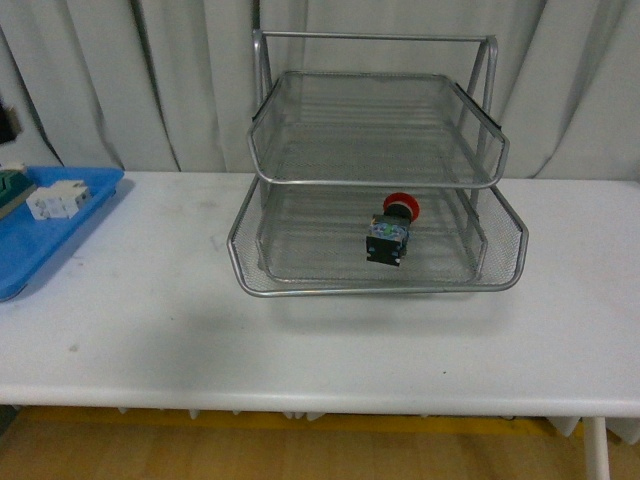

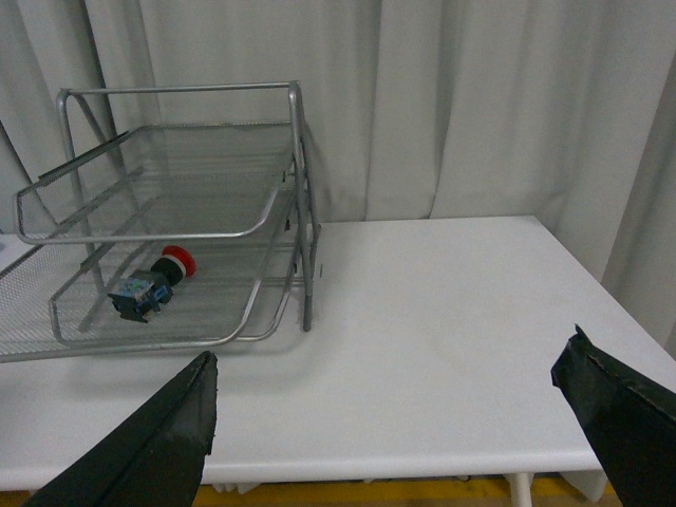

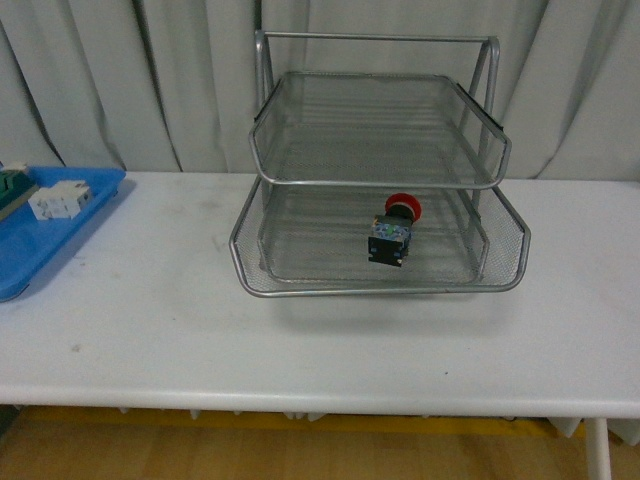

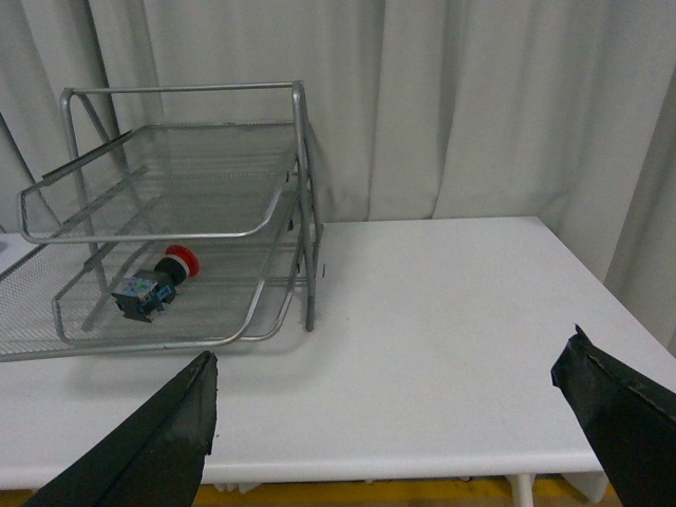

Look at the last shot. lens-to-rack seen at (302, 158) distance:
0.466m
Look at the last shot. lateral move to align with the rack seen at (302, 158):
left 0.049m
